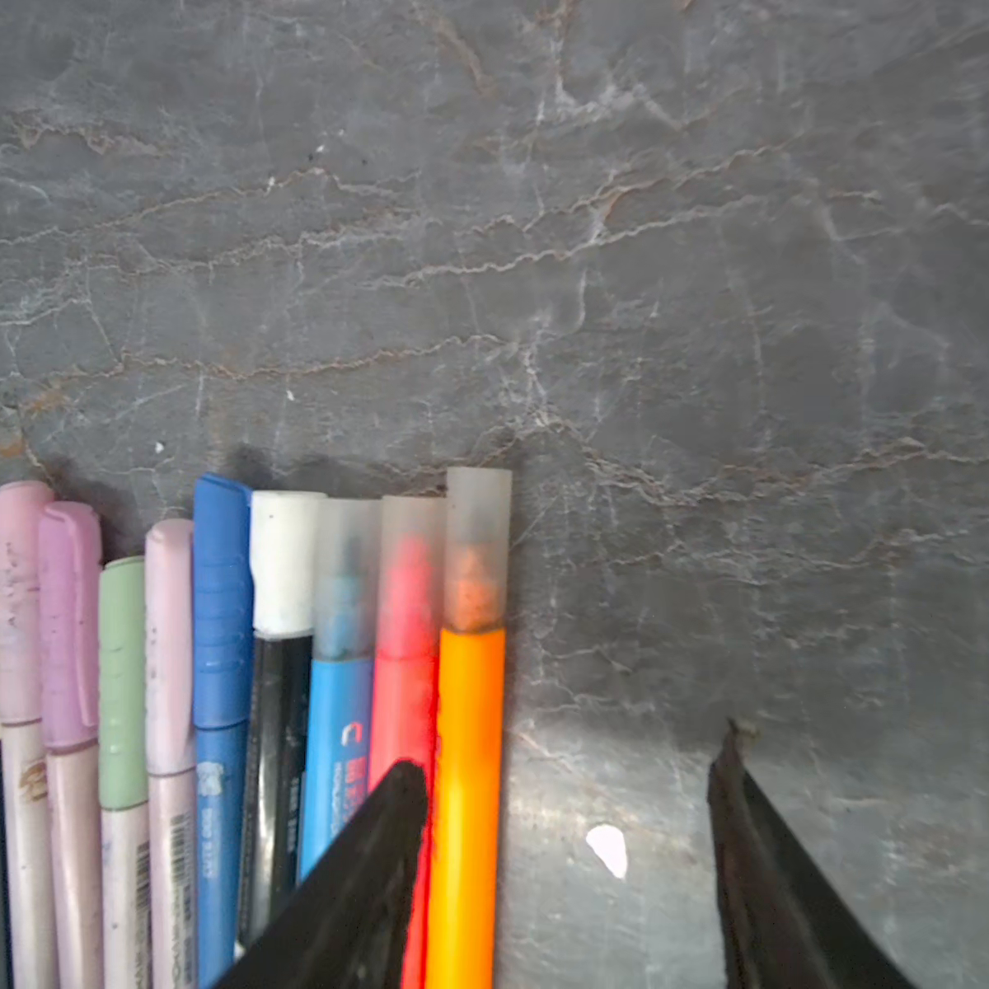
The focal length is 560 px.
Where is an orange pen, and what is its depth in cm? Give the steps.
Pixel: (466, 822)
Edge pixels: (436, 727), (502, 730)
Span in pixels = √((502 - 436)² + (730 - 727)²) = 66 px
Actual span ≈ 1.5 cm
Depth = focal length × actual span / span in pixels = 560 × 1.5 / 66 = 12.7 cm
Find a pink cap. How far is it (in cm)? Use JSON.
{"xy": [70, 523], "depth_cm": 14.3}
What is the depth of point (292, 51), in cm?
14.8
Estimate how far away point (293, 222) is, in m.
0.15
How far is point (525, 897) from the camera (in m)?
0.14
